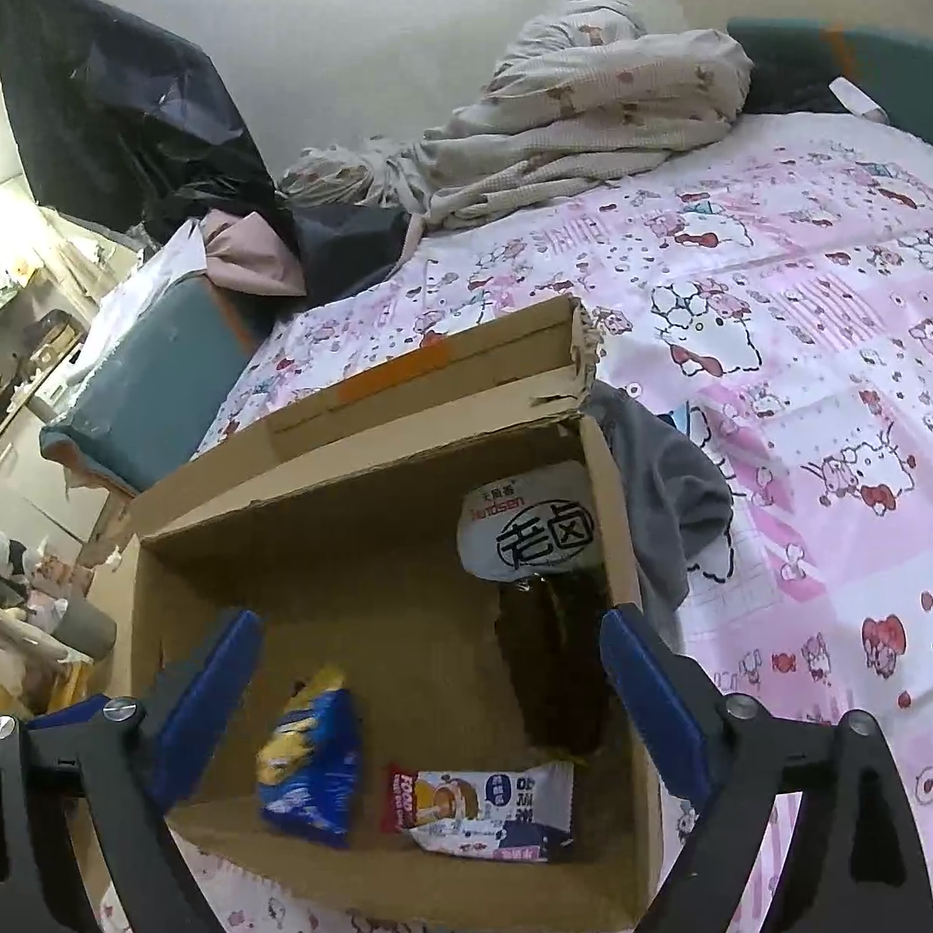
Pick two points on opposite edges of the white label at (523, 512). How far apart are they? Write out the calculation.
Actual span ≈ 4.3 cm
Opposite edges: (517, 476), (535, 575)
Span in the image = √((535 - 517)² + (575 - 476)²) = 101 px
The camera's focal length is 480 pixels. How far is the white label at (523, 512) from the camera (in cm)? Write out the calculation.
Depth = focal length · actual span / span in the image = 480 · 4.3 / 101 = 20.4 cm
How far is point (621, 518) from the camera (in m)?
0.151
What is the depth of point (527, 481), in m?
0.195
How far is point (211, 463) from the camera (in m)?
0.350
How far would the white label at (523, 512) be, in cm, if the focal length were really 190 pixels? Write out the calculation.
Depth = focal length · actual span / span in the image = 190 · 4.3 / 101 = 8.1 cm
